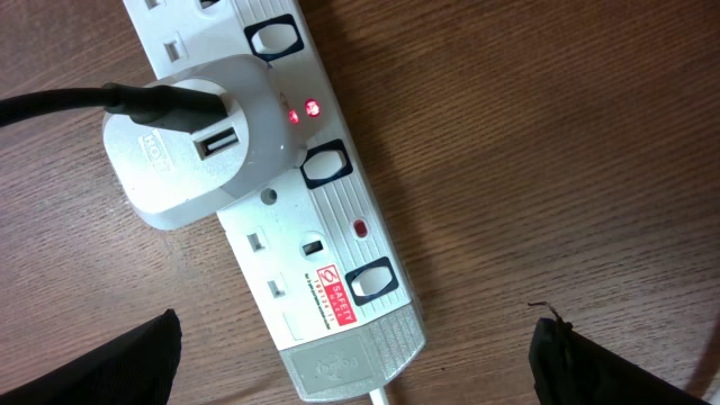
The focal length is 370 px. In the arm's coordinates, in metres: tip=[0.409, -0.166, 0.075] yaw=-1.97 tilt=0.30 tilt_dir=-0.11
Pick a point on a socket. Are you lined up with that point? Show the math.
Socket: at (336, 270)
Going straight down, the gripper lands at: (369, 261)
Offset right in the picture ≈ -0.014 m
Offset up in the picture ≈ -0.004 m
Picture right, in the arm's axes = (cos(yaw), sin(yaw)) = (cos(-1.97), sin(-1.97)) = (-0.389, -0.921)
Picture up, in the arm's axes = (-sin(yaw), cos(yaw)) = (0.921, -0.389)
Move = offset right · picture right + offset up · picture up = -0.014 · (-0.389, -0.921) + (-0.004) · (0.921, -0.389) = (0.002, 0.014) m
Target = tip + move = (0.409, -0.166) + (0.002, 0.014) = (0.411, -0.152) m
Length of the move = √(0.002² + 0.014²) = 0.014 m
Lined up (within 0.02 m)? 0.014 < 0.02, so yes
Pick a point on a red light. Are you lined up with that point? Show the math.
Red light: at (309, 109)
Going straight down, the gripper lands at: (369, 261)
Offset right in the picture ≈ -0.026 m
Offset up in the picture ≈ 0.063 m
Picture right, in the arm's axes = (cos(yaw), sin(yaw)) = (cos(-1.97), sin(-1.97)) = (-0.389, -0.921)
Picture up, in the arm's axes = (-sin(yaw), cos(yaw)) = (0.921, -0.389)
Move = offset right · picture right + offset up · picture up = -0.026 · (-0.389, -0.921) + 0.063 · (0.921, -0.389) = (0.068, -0.001) m
Target = tip + move = (0.409, -0.166) + (0.068, -0.001) = (0.477, -0.167) m
Length of the move = √(0.068² + (-0.001)²) = 0.068 m
Lined up (within 0.02 m)? 0.068 ≥ 0.02, so no
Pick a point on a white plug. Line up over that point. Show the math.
White plug: at (185, 146)
Going straight down, the gripper lands at: (369, 261)
Offset right in the picture ≈ -0.059 m
Offset up in the picture ≈ 0.048 m
Picture right, in the arm's axes = (cos(yaw), sin(yaw)) = (cos(-1.97), sin(-1.97)) = (-0.389, -0.921)
Picture up, in the arm's axes = (-sin(yaw), cos(yaw)) = (0.921, -0.389)
Move = offset right · picture right + offset up · picture up = -0.059 · (-0.389, -0.921) + 0.048 · (0.921, -0.389) = (0.067, 0.036) m
Target = tip + move = (0.409, -0.166) + (0.067, 0.036) = (0.476, -0.130) m
Length of the move = √(0.067² + 0.036²) = 0.076 m
Lined up to begin with (within 0.02 m)? 0.076 ≥ 0.02, so no
